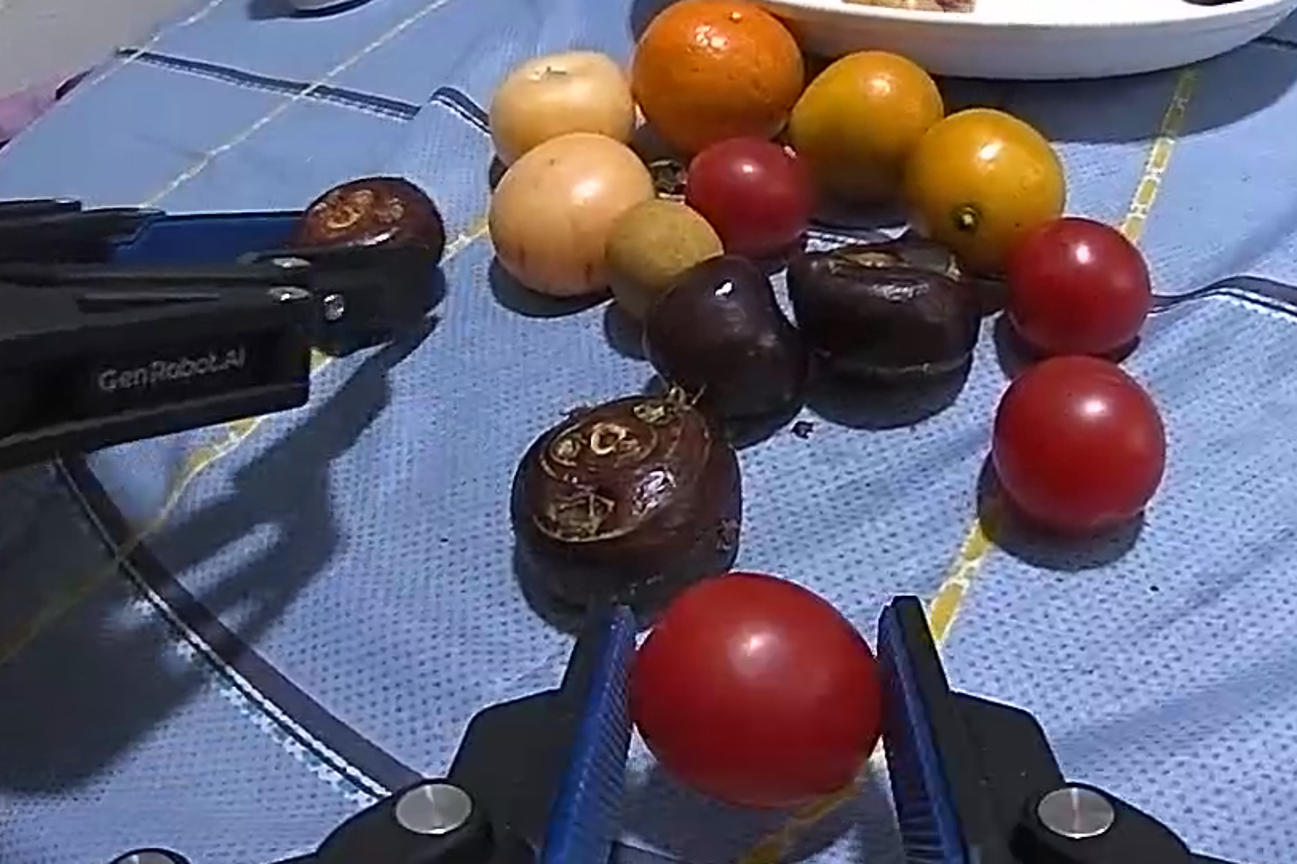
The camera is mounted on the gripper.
After a 180-degree roll of the camera about its lens axis, is the red round fruit at <756, 690> pictured to the right or left of the small red tomato at <1075, 273>?
right
Which object has less sideways clearance from the picture's left border, the small red tomato at <1075, 273> or the red round fruit at <756, 690>?
the red round fruit
If a sonar at the camera pinged, whose echo would come back last, the small red tomato at <1075, 273> or the red round fruit at <756, 690>?
the small red tomato
Using a camera frame where z increases straight out from the lens, is the z value of the small red tomato at <1075, 273> smaller than that of the red round fruit at <756, 690>?
no
